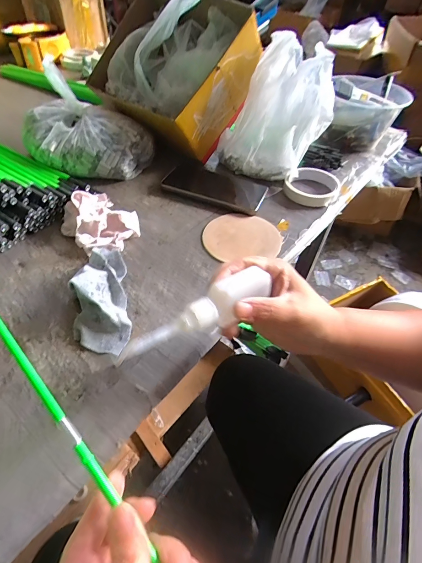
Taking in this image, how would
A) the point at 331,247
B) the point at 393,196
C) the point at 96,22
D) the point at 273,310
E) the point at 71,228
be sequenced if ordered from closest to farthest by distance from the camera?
the point at 273,310 → the point at 71,228 → the point at 96,22 → the point at 393,196 → the point at 331,247

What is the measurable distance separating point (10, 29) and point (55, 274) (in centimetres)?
81.5

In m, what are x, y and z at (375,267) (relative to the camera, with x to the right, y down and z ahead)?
(0.741, -0.063, 1.424)

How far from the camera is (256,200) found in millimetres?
656

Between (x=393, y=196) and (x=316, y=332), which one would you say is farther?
(x=393, y=196)

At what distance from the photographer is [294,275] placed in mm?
281

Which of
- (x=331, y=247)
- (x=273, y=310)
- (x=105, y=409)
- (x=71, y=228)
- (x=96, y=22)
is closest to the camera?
(x=273, y=310)

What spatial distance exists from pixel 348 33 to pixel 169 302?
1.48 meters

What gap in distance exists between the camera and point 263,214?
470mm

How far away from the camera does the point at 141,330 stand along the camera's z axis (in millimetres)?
337

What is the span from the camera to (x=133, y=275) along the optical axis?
1.269 feet

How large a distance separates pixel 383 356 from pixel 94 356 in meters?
0.28

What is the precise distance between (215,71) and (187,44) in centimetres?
13.1

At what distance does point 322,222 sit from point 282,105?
0.21 m

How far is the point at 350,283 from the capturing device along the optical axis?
1376 mm

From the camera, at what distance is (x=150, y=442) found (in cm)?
85.8

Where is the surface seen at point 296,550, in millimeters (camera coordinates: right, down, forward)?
(83, 262, 307)

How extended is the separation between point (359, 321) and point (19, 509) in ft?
1.03

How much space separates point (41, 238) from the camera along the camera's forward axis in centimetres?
42.2

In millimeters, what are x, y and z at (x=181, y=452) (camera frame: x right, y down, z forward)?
(-75, 441, 816)

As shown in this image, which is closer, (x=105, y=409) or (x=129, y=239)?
(x=105, y=409)

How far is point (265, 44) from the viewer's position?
0.51 meters

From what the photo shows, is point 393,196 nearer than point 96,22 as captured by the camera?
No
